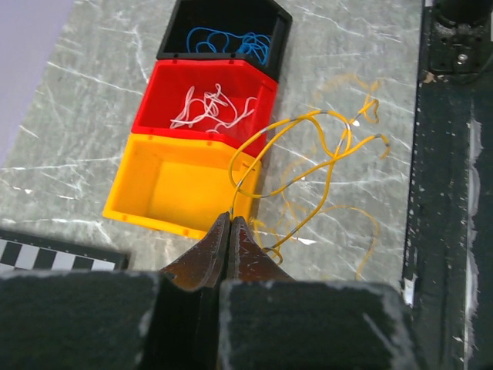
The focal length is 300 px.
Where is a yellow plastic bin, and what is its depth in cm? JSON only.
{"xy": [173, 188], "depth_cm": 46.1}
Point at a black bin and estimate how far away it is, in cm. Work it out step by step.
Location: (239, 18)
Edge pixels: (169, 21), (285, 42)
Span in the image = sqrt((285 - 169)^2 + (42 - 21)^2) = 118 px
Physical span ≈ 18.2 cm
Distance = focal length * physical span / span in the image = 300 * 18.2 / 118 = 46.3 cm
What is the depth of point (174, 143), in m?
0.40
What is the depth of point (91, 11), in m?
0.64
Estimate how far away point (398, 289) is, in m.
0.35
